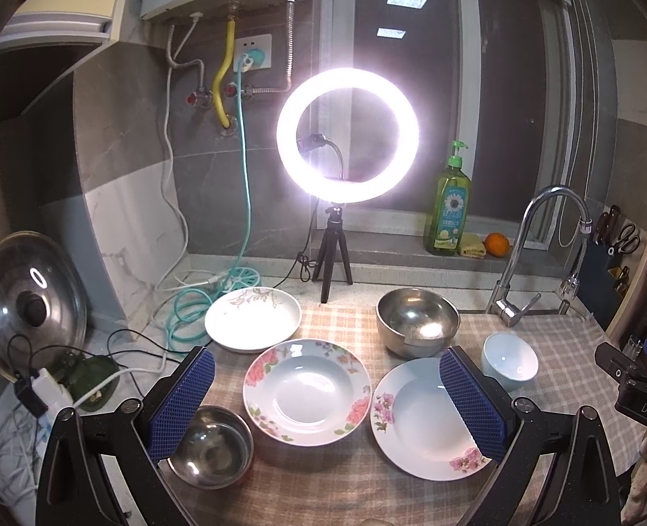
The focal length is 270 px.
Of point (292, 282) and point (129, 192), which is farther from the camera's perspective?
point (292, 282)

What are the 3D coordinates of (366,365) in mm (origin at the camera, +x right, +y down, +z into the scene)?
(69, 164, 409)

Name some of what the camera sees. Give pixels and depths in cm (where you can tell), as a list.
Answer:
- checked cloth [332, 478]: 25.0 cm
- pot lid [26, 302]
- pale blue bowl [509, 361]: 36.0 cm
- large steel bowl [417, 322]: 45.8 cm
- small steel bowl [210, 446]: 24.9 cm
- tripod [346, 136]: 62.9 cm

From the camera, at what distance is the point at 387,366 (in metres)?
0.405

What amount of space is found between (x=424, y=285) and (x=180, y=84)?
0.798m

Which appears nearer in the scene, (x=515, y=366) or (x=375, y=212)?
(x=515, y=366)

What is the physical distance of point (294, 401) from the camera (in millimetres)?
349

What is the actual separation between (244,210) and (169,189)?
211mm

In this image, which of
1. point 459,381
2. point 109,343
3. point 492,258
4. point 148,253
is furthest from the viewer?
point 492,258

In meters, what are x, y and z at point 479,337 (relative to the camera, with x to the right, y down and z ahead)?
(0.308, 0.145, 0.453)

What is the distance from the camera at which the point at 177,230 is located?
0.644m

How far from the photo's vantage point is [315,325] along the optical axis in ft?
1.625

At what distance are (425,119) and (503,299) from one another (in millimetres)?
489

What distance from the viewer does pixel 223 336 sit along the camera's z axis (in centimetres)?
44.9

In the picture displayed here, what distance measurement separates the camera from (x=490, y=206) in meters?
0.709

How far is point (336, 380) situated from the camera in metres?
0.378

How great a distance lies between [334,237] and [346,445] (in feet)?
1.313

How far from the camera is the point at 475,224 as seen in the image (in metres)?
0.737
